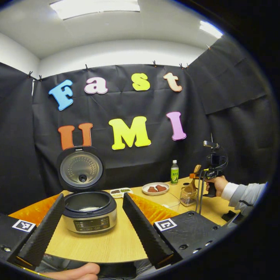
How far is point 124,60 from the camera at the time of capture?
4.308 ft

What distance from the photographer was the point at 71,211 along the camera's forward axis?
314mm

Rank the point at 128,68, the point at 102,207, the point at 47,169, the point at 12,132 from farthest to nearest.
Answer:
the point at 128,68 > the point at 47,169 > the point at 12,132 > the point at 102,207

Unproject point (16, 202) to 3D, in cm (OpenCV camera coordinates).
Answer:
(-84.7, 56.4, 44.1)

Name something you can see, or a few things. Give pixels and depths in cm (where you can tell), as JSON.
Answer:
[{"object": "rice cooker", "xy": [89, 213], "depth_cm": 32.4}, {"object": "chopstick holder", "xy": [188, 195], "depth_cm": 52.4}, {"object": "plate", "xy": [155, 188], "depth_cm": 81.8}, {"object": "green bottle", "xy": [174, 172], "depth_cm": 87.4}, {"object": "wooden table", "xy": [117, 243]}]

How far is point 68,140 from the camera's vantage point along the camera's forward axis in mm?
911

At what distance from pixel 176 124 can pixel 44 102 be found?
128.8cm

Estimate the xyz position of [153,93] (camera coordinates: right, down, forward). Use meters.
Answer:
(0.161, -0.520, 1.163)

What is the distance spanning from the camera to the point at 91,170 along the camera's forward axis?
19.50 inches

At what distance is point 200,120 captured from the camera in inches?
47.29

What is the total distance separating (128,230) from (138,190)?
46.9 centimetres

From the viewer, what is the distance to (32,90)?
822 millimetres

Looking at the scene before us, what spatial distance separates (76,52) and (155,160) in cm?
230.4

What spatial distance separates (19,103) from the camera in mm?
626

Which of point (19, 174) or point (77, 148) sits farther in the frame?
point (19, 174)

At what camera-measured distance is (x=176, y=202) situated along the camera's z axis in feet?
1.968

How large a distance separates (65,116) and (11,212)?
1.080 metres

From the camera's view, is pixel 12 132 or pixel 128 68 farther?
pixel 128 68
